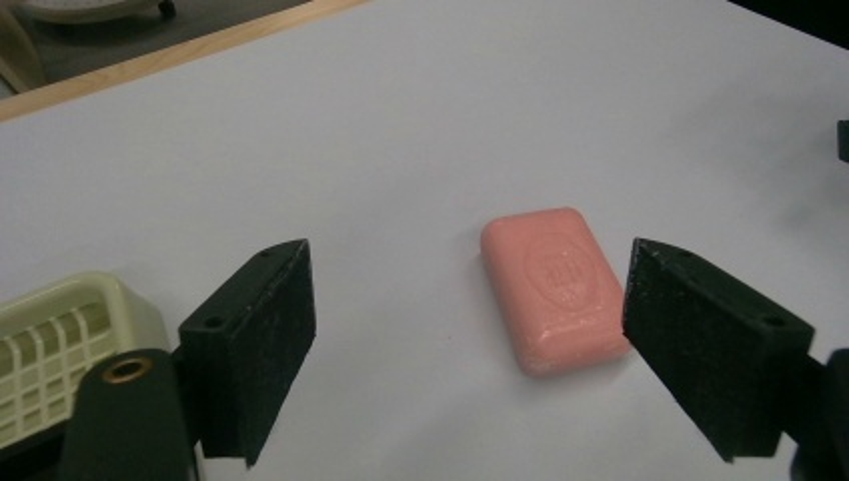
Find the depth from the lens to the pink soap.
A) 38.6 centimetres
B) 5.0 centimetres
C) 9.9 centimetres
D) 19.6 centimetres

D

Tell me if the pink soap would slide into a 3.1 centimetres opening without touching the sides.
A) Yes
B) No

B

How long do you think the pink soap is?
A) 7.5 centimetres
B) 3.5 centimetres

A

